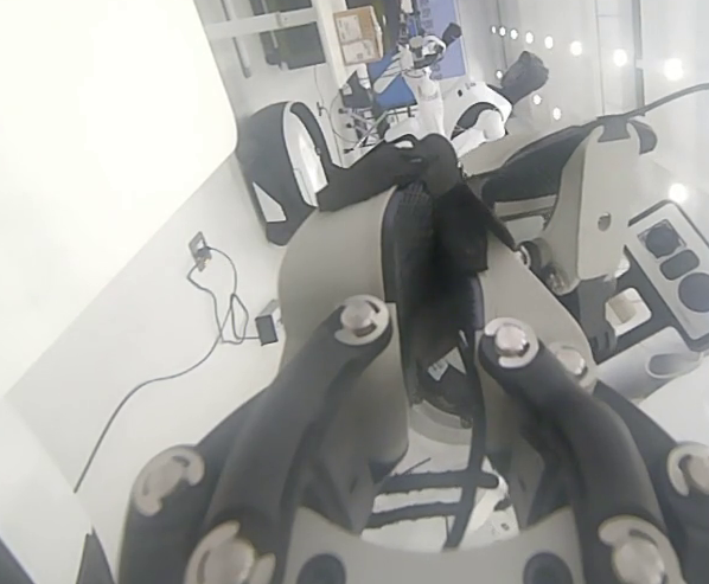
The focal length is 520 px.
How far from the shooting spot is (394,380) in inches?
4.13

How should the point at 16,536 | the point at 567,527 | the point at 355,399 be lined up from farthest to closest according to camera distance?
the point at 16,536, the point at 355,399, the point at 567,527

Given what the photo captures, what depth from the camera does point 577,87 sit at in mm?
6576

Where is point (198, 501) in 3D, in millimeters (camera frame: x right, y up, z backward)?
(-20, -28, -87)

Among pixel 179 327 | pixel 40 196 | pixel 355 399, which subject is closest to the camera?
pixel 355 399

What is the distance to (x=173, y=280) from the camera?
1.885m

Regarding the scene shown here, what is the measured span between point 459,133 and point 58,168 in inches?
82.96

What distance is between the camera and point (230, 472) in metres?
0.084

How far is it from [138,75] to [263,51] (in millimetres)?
2829

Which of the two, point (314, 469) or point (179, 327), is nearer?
point (314, 469)

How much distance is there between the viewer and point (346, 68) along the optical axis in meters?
2.255

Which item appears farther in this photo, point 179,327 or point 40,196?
point 179,327

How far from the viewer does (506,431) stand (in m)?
0.094

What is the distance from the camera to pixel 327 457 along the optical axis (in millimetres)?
92

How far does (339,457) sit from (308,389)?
1.2 cm

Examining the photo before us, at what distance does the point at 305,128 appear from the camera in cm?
267.9

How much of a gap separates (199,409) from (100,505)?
49.5cm

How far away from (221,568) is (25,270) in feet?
1.217

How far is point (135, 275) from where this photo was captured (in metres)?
1.698

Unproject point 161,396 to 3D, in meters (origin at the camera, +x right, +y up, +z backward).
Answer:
(-0.531, -0.276, -1.750)

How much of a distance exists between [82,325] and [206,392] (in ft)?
1.975

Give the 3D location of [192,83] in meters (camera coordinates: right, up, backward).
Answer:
(-0.192, 0.262, -0.661)

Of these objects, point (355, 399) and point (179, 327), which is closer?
point (355, 399)
